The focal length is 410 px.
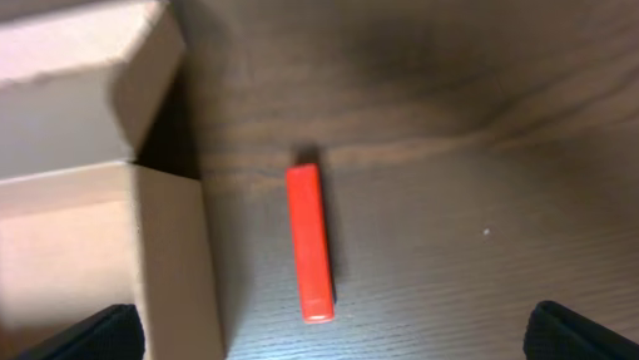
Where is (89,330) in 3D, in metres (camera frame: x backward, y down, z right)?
(-0.079, 0.029, -0.045)

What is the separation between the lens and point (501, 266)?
284 millimetres

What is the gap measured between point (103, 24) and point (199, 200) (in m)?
0.146

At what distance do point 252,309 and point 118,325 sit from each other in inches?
8.61

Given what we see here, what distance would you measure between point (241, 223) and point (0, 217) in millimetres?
184

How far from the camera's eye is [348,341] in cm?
28.8

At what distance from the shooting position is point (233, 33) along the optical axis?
0.319m

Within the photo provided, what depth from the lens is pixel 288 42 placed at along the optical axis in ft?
1.031

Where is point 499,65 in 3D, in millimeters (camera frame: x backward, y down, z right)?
(-297, -84, 133)

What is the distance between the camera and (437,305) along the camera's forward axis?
0.935ft

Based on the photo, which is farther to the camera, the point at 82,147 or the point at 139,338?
the point at 82,147

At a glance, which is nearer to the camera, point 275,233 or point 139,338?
point 139,338

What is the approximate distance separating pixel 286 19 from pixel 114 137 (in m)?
0.160

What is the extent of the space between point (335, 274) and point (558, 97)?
207 mm

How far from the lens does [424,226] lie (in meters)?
0.291

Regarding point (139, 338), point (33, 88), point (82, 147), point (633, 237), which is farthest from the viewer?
point (33, 88)

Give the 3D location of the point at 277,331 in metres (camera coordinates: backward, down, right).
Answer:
(-0.294, 0.110, -0.030)

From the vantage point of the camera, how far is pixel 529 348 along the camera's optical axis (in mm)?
91

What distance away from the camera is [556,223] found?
283mm

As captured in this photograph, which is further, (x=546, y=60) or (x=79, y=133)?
(x=546, y=60)

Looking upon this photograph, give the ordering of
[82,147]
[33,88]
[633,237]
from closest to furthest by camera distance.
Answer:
[82,147] < [633,237] < [33,88]

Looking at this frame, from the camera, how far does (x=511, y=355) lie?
0.277 m

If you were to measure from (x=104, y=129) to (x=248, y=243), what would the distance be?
0.404 feet
